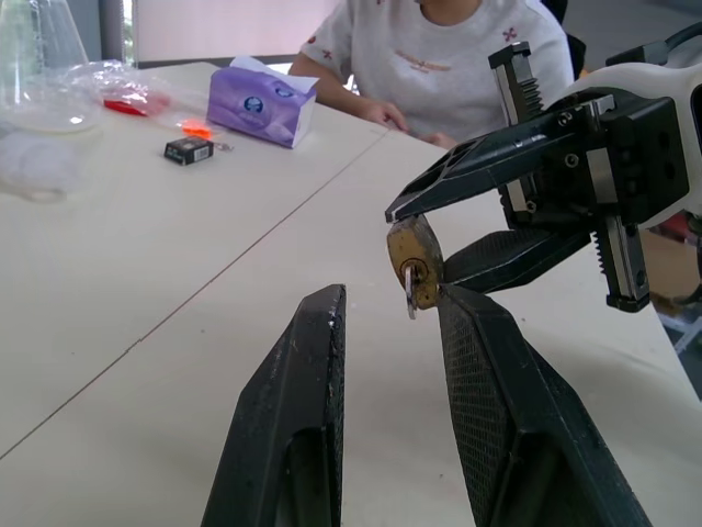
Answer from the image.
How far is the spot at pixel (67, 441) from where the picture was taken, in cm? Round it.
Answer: 19 cm.
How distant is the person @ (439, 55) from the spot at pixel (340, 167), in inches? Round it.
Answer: 18 in.
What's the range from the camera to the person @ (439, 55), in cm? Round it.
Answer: 84 cm.
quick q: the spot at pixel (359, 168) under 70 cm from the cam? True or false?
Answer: True.
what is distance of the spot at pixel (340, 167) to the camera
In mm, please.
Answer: 541 mm.
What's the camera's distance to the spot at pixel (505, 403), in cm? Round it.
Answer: 6 cm.
